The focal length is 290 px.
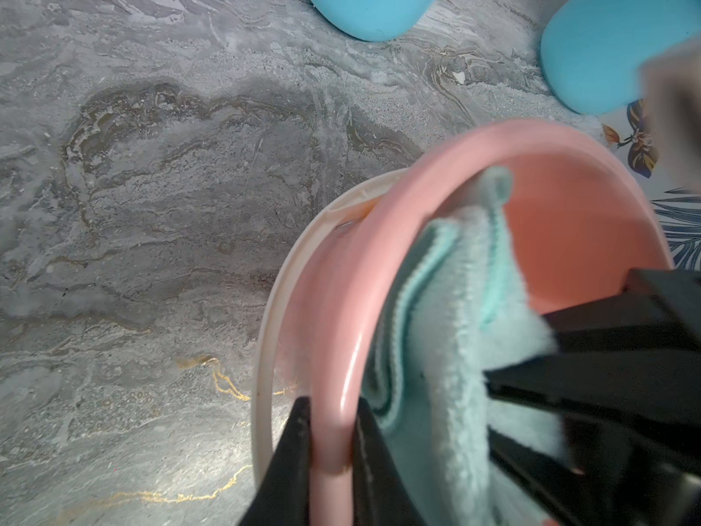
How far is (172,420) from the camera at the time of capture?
0.696ft

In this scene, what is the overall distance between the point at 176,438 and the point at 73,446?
0.061 metres

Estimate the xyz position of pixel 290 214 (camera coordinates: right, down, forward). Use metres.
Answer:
(-0.055, -0.042, 0.264)

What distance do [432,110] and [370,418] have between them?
1.148 ft

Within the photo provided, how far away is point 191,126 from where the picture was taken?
23.6 centimetres

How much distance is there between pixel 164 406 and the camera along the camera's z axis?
0.211 m

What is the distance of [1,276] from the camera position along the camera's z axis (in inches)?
7.13

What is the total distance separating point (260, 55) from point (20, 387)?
30.2 centimetres

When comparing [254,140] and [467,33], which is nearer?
[254,140]

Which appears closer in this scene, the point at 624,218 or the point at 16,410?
the point at 624,218

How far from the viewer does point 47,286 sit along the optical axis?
19.0cm

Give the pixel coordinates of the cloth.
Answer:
(456, 342)

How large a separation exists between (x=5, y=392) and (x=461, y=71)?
50.6 centimetres

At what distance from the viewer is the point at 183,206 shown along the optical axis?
22.8cm

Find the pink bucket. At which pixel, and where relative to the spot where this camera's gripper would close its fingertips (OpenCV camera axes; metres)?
(330, 364), offset (0.000, -0.024, -0.024)

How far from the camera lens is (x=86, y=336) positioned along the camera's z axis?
0.197 metres

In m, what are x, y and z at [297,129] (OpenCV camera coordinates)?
(-0.051, -0.119, 0.274)

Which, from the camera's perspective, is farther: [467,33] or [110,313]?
[467,33]

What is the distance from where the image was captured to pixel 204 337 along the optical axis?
22.6 cm
